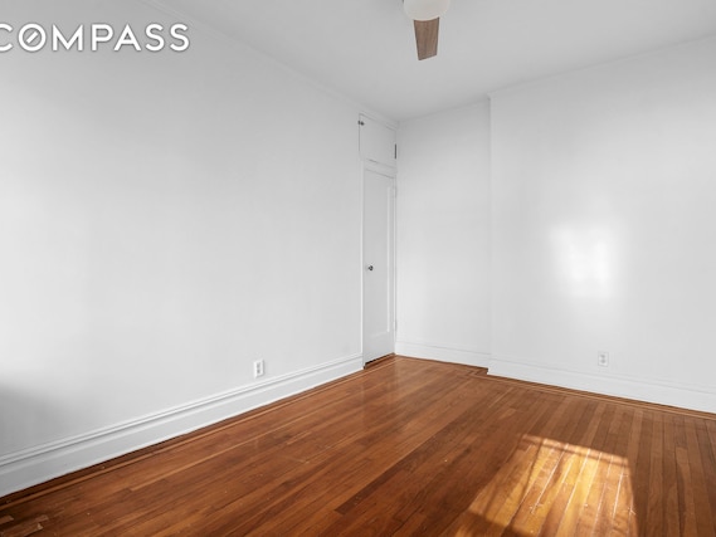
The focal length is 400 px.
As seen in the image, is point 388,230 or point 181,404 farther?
point 388,230

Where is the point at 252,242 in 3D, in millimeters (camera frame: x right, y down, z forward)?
(-788, -197, 3031)

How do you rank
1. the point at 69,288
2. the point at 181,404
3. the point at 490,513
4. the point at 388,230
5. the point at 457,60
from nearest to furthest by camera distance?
the point at 490,513 → the point at 69,288 → the point at 181,404 → the point at 457,60 → the point at 388,230

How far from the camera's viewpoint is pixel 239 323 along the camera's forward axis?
9.65 ft

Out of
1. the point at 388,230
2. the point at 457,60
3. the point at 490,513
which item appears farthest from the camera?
the point at 388,230

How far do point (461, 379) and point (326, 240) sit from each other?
179cm

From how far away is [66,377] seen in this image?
82.9 inches

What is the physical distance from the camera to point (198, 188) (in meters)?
2.68

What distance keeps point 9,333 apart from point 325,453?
168 cm

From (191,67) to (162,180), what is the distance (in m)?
0.80

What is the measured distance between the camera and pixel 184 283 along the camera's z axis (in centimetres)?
261

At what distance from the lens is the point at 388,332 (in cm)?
462

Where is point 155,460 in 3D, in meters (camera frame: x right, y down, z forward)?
(-1.12, 1.07, 2.26)

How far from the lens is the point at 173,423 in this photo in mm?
2546

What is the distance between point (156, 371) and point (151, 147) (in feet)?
4.44

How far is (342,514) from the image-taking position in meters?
1.74

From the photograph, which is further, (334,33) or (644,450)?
(334,33)

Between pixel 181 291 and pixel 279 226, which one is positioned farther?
pixel 279 226

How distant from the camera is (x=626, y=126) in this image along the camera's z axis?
3.19 meters

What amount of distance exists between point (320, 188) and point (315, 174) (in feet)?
0.43

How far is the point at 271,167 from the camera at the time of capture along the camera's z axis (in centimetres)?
318

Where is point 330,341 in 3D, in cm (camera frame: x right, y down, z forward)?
(-25, 68, 374)

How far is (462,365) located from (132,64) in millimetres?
3733
